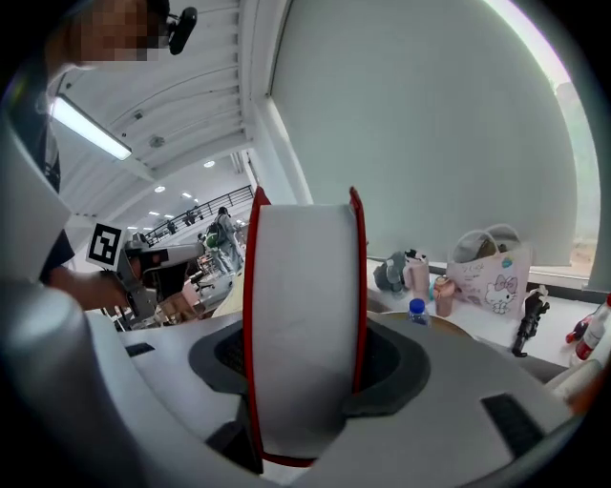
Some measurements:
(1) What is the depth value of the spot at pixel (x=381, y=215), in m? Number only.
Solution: 0.82
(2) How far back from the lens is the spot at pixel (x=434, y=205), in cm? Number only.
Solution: 50
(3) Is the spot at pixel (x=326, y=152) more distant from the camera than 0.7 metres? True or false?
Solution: true
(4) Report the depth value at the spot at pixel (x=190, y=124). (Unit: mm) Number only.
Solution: 1382
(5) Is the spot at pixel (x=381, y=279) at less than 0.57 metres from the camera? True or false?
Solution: false
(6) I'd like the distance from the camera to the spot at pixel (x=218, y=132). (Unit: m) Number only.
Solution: 1.88
